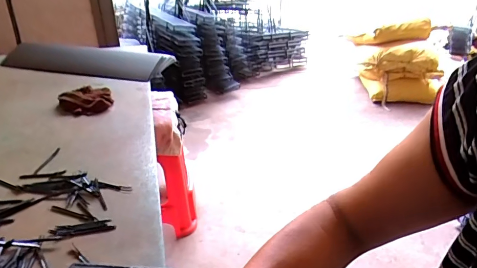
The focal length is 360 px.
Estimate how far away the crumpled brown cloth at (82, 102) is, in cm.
100.8
